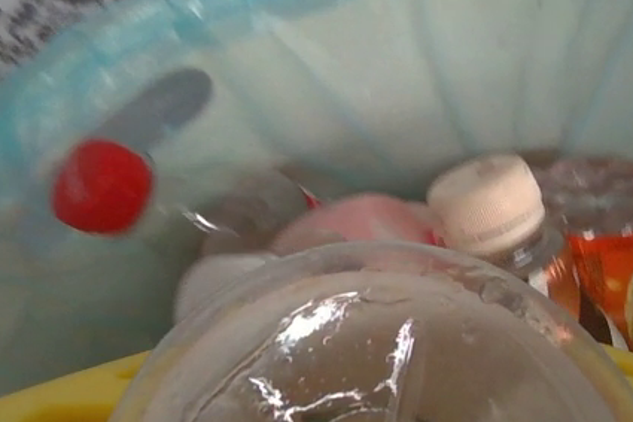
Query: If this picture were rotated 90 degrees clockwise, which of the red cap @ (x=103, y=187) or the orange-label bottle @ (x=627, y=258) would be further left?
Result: the orange-label bottle
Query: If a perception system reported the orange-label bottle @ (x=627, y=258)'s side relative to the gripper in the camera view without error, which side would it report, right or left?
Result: right
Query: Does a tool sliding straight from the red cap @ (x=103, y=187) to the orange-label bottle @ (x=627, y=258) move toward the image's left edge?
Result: no
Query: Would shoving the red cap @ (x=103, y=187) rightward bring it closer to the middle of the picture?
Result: yes
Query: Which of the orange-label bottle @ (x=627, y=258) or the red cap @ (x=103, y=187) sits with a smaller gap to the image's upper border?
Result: the red cap
